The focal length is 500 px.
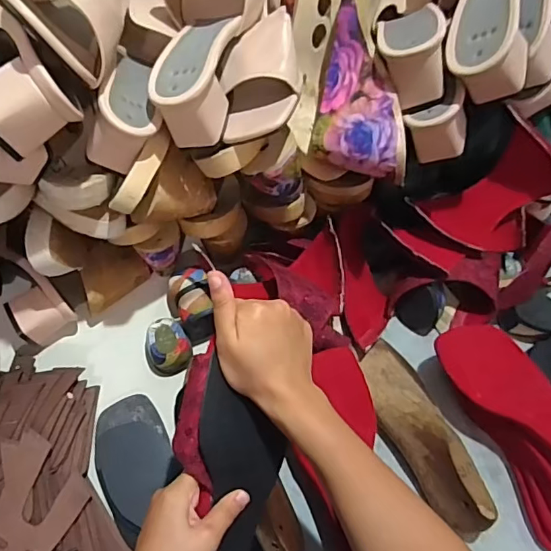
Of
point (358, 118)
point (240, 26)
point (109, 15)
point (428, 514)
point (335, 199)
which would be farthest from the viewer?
point (335, 199)

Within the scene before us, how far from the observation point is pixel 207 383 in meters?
0.37

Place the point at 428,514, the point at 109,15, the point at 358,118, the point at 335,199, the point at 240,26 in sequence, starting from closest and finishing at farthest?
the point at 428,514 → the point at 109,15 → the point at 240,26 → the point at 358,118 → the point at 335,199

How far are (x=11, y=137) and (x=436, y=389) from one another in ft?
1.72

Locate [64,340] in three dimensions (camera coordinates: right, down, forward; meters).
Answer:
(-0.263, 0.082, 0.582)

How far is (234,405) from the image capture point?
38.2 centimetres

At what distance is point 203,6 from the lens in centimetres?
53.6

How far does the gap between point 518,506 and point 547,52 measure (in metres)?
0.47

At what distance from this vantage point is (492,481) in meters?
0.57

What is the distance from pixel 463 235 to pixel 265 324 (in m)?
0.36

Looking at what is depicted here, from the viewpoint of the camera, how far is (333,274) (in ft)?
1.99

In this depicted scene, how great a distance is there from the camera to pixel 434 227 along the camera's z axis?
24.67 inches

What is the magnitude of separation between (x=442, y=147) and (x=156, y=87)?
29.3 cm

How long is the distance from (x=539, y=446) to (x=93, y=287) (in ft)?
1.68

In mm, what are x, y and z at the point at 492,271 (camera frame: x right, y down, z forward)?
(251, 2, 632)

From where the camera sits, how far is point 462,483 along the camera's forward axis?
0.50 m

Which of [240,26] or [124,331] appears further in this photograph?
[124,331]

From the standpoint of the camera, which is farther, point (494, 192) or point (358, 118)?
point (494, 192)

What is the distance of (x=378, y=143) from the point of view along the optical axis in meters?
0.51

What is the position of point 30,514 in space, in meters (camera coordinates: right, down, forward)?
(-0.244, 0.238, 0.441)

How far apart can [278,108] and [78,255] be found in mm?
257

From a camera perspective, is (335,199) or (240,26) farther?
(335,199)

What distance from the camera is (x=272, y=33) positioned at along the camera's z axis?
1.584 feet
